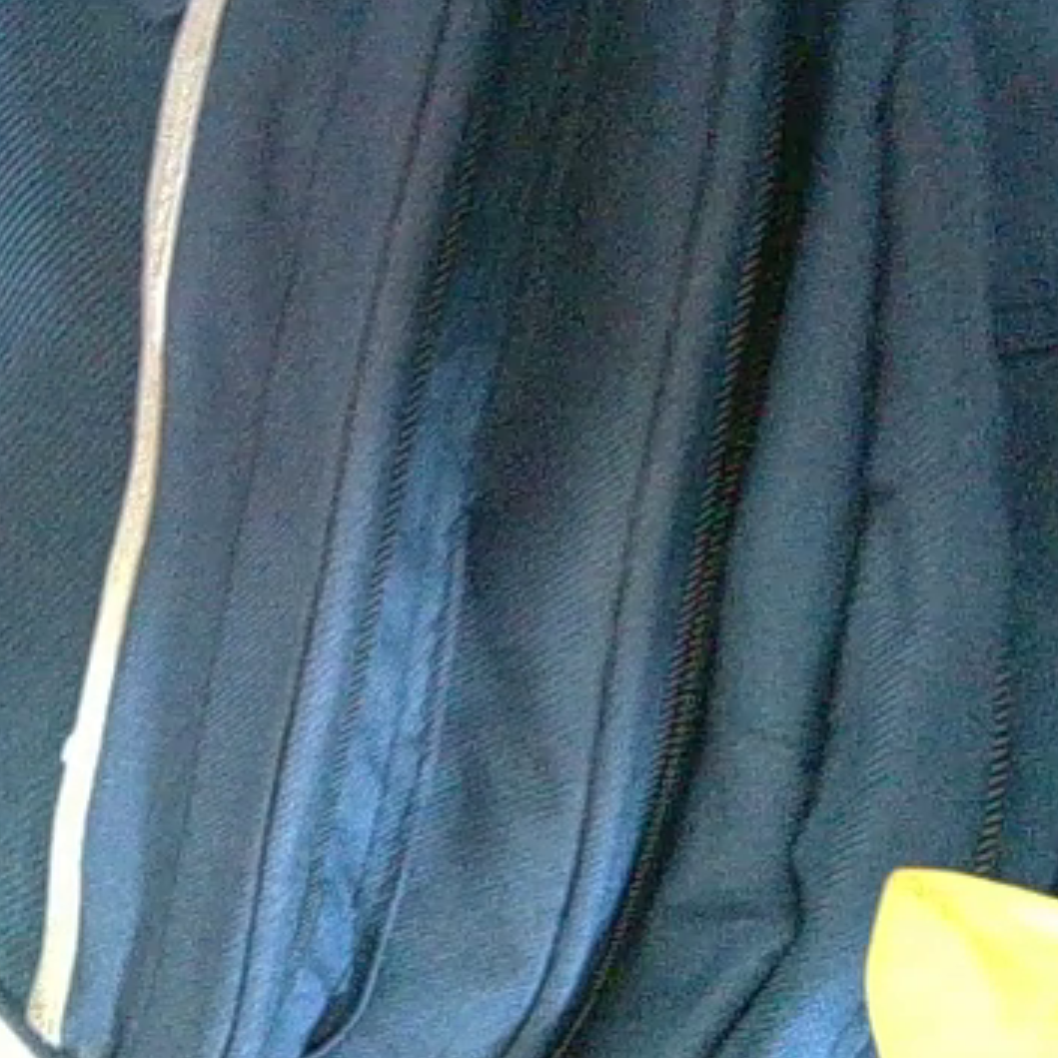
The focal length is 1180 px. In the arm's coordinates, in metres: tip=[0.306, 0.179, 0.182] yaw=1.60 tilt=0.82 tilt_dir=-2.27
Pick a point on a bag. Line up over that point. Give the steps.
Bag: at (615, 391)
Spot straight below the gripper: (768, 797)
Gap right in the picture ≈ -0.015 m
Gap up in the picture ≈ 0.051 m
Picture right, in the arm's axes = (cos(yaw), sin(yaw)) = (cos(1.60), sin(1.60)) = (-0.029, 1.000)
Picture up, in the arm's axes = (-sin(yaw), cos(yaw)) = (-1.000, -0.029)
Move = gap right * picture right + gap up * picture up = -0.015 * (-0.029, 1.000) + 0.051 * (-1.000, -0.029) = (-0.051, -0.016) m
Goal = tip + move = (0.306, 0.179) + (-0.051, -0.016) = (0.255, 0.163) m
Distance to move = sqrt((-0.051)^2 + (-0.016)^2) = 0.053 m
Lined up already (within 0.02 m)? 0.053 >= 0.02, so no
